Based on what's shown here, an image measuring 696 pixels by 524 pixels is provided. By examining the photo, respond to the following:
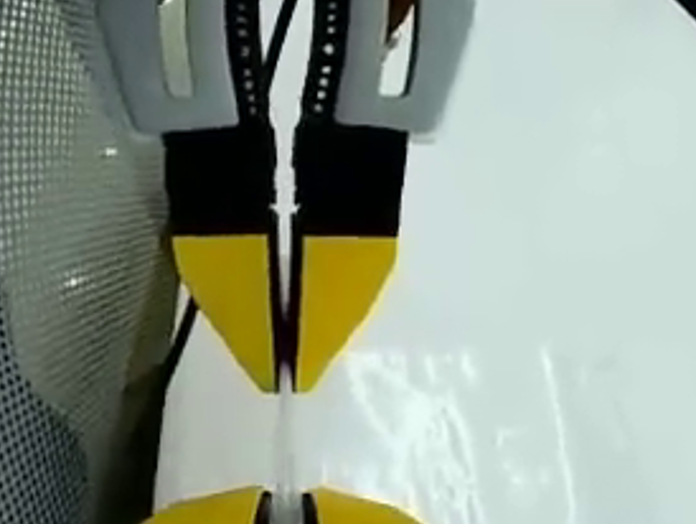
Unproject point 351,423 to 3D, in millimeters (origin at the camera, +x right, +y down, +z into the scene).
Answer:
(2, 62, 201)

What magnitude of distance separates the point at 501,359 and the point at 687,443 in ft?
0.473

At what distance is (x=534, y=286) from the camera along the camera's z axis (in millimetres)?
282

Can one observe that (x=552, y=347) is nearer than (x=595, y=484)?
No

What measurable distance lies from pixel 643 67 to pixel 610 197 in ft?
1.264

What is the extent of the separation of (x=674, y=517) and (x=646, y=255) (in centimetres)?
18.6

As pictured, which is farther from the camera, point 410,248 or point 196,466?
point 410,248

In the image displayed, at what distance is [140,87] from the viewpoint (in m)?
0.093

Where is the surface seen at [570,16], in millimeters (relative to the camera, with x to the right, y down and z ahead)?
(304, -314, 613)

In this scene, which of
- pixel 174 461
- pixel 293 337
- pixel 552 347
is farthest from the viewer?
pixel 552 347

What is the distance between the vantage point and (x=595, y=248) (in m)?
0.325

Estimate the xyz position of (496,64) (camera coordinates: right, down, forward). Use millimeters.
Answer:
(131, -165, 425)

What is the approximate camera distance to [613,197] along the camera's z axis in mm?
372

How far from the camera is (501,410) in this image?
22.9 centimetres

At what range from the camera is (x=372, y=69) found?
0.304 ft

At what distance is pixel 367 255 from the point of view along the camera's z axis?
0.369 feet

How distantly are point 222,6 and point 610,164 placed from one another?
15.69 inches

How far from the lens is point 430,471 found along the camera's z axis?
20.1 centimetres

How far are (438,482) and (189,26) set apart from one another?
183mm

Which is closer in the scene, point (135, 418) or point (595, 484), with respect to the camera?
point (135, 418)

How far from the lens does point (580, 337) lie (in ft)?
0.896

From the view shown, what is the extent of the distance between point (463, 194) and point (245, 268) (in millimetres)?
215

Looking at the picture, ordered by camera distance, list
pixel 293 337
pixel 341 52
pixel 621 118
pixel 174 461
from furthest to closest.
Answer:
pixel 621 118 → pixel 174 461 → pixel 293 337 → pixel 341 52
